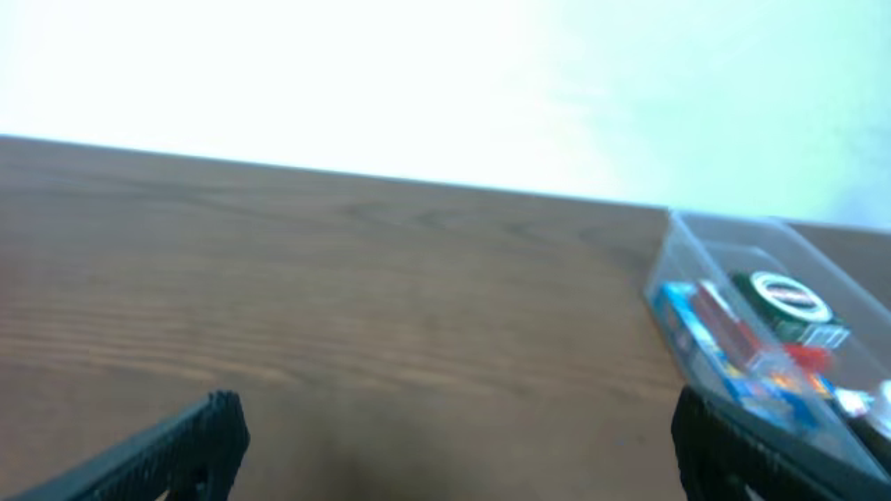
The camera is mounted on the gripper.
how far forward along the approach axis is the container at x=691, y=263 relative to the finger tips
~290 mm
How far should the hand move laterally to line up with the container?
right by 218 mm
